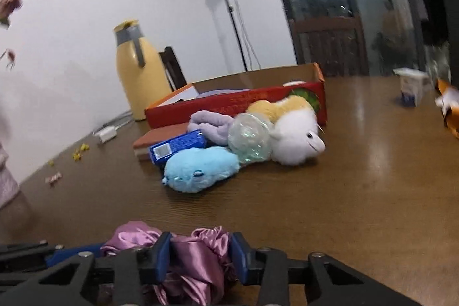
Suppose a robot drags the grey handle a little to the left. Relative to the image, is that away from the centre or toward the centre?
Away from the centre

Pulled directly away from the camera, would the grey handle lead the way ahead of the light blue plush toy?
Yes

